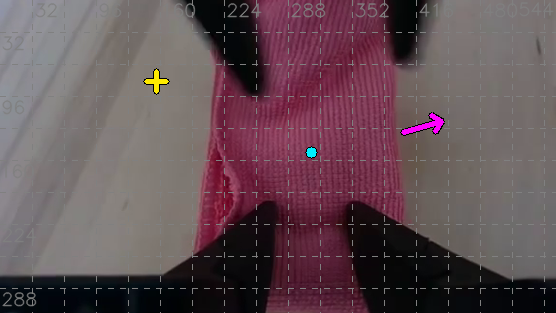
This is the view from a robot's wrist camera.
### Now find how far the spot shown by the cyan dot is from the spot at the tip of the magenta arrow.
About 0.058 metres

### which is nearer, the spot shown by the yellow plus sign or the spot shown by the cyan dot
The spot shown by the cyan dot

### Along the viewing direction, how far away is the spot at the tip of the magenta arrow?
About 0.129 metres

